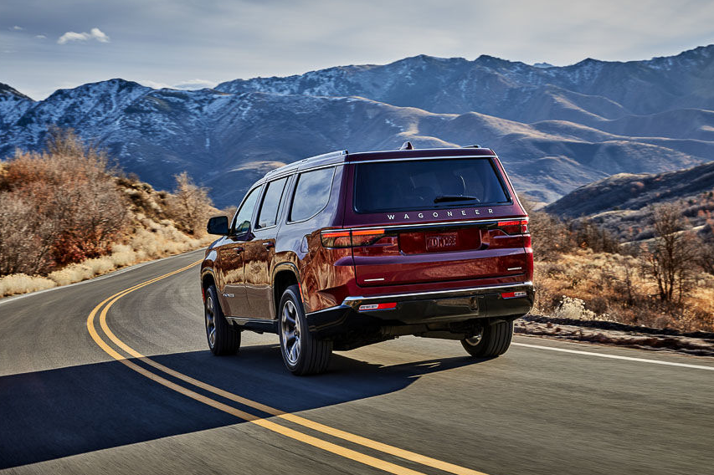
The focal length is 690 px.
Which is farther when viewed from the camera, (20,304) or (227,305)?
(20,304)

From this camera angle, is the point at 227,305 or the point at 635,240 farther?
the point at 635,240

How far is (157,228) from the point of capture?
2228 inches

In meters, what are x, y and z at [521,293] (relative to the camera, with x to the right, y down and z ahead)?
(1.54, 0.53, 6.46)

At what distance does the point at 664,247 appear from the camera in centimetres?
2330

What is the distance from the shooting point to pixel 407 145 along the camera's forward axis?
6.87 m

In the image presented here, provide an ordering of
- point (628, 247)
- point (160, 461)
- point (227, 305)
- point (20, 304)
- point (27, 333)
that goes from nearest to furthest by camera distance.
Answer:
1. point (160, 461)
2. point (227, 305)
3. point (27, 333)
4. point (20, 304)
5. point (628, 247)

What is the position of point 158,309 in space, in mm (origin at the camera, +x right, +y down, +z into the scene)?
(-4277, 1559, 14982)

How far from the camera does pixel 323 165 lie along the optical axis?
7000mm

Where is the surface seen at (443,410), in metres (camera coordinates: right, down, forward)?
(0.68, 1.36, 5.47)

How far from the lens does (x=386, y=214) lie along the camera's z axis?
20.5 feet

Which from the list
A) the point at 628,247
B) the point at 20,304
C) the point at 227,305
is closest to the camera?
the point at 227,305

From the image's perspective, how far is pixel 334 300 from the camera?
624cm

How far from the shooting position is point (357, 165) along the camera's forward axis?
651 cm

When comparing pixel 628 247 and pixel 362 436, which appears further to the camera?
pixel 628 247

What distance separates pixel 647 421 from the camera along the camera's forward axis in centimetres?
487

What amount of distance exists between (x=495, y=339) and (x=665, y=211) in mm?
19179

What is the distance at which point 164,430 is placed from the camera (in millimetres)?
5504

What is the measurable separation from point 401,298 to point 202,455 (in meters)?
2.21

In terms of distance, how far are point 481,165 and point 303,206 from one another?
73.5 inches

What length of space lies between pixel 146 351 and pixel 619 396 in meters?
6.46

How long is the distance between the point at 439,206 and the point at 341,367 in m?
2.25

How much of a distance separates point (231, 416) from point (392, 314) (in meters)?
1.61
